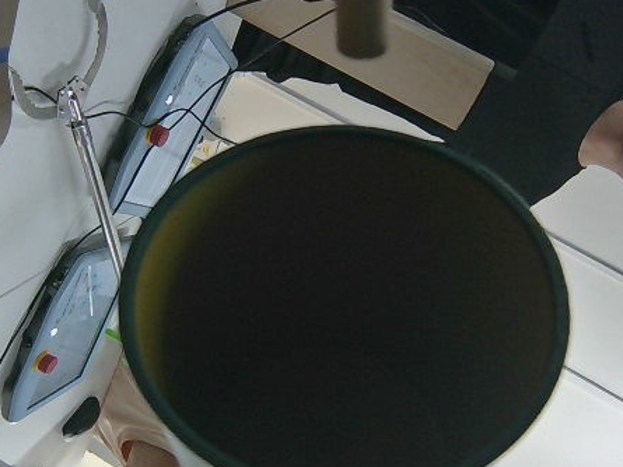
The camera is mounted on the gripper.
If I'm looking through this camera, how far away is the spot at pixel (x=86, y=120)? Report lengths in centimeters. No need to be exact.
73 centimetres from the camera.

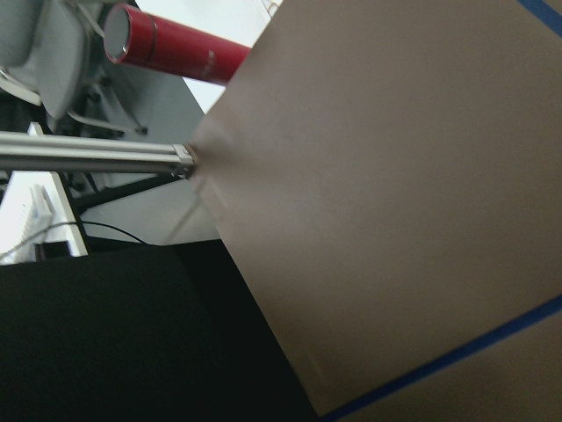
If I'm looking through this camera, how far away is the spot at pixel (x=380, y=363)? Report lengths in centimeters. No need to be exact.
35 centimetres from the camera.

